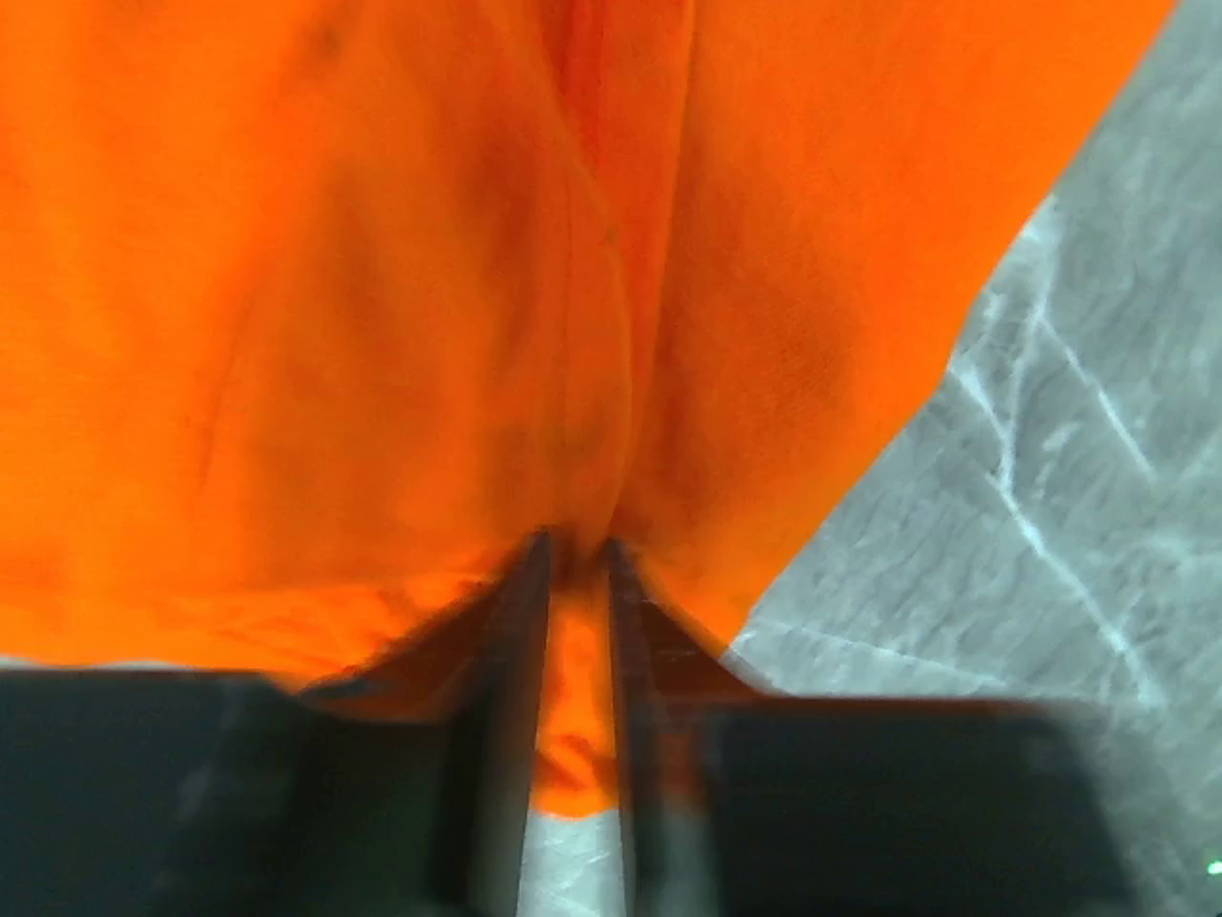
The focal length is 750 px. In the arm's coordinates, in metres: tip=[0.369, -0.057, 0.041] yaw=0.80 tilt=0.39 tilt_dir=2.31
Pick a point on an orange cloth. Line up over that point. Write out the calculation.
Orange cloth: at (384, 287)
Going straight down, the gripper lands at: (579, 525)
Offset right in the image ~ -0.035 m
Offset up in the image ~ 0.050 m
Image right, in the arm's axes = (cos(yaw), sin(yaw)) = (cos(0.80), sin(0.80)) = (0.697, 0.717)
Image up, in the arm's axes = (-sin(yaw), cos(yaw)) = (-0.717, 0.697)
Move = offset right * image right + offset up * image up = -0.035 * (0.697, 0.717) + 0.050 * (-0.717, 0.697) = (-0.060, 0.010) m
New position = tip + move = (0.369, -0.057) + (-0.060, 0.010) = (0.309, -0.047) m
Length of the move = sqrt((-0.060)**2 + 0.010**2) = 0.061 m
Lined up before the move (within 0.02 m)? 0.061 >= 0.02, so no
